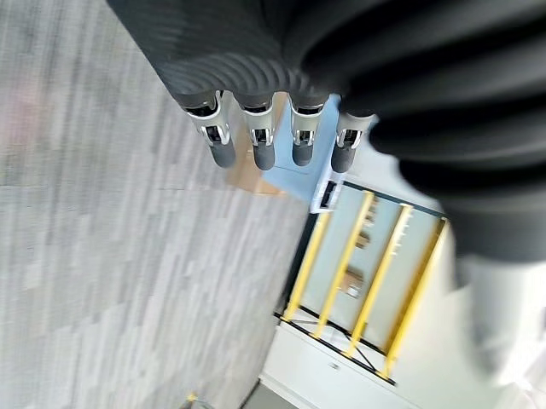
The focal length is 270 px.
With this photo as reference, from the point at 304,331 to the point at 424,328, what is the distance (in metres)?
0.927

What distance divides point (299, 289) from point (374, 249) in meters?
0.694

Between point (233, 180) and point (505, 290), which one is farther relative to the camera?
point (233, 180)

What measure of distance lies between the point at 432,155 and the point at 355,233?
2152 mm

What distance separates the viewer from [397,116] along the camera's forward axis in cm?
7.7

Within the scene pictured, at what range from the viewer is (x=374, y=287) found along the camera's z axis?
2124 mm

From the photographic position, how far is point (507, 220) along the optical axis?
0.086 meters

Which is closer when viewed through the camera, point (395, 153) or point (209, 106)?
point (395, 153)

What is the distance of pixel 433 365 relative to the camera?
209.8cm

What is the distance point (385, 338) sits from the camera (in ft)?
7.176

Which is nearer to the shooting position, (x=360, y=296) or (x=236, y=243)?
(x=236, y=243)

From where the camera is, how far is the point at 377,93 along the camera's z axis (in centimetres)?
6.2

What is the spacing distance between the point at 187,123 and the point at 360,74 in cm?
76.4

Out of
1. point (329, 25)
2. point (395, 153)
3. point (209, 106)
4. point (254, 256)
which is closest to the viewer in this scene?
point (329, 25)

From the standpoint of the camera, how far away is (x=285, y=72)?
0.247 feet

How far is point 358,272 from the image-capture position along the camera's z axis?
7.209 feet

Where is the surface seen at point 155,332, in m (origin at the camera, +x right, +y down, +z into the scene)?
(-0.432, 0.397, 0.939)

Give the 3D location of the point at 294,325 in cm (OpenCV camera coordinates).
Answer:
(12.9, 86.9, 218.5)

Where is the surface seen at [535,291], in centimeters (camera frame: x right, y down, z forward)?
(11.0, 3.1, 11.5)

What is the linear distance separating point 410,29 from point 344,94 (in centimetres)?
2.1

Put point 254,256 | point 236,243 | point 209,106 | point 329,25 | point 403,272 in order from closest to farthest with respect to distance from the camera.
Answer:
point 329,25 < point 209,106 < point 236,243 < point 254,256 < point 403,272

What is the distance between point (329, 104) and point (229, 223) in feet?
1.912

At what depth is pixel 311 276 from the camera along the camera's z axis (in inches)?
93.94
